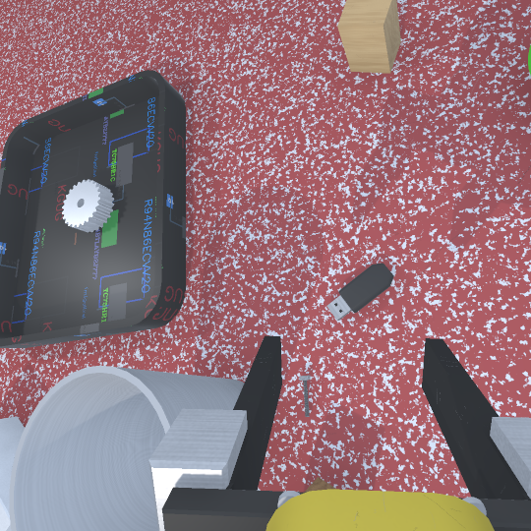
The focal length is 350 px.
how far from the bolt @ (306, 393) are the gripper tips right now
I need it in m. 0.088 m
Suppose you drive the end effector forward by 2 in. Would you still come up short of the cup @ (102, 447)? Nope
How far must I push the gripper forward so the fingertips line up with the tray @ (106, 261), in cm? 15.6 cm
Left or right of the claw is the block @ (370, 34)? Right
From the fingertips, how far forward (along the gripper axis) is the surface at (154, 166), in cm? 18.4 cm
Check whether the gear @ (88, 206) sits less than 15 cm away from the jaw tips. Nope
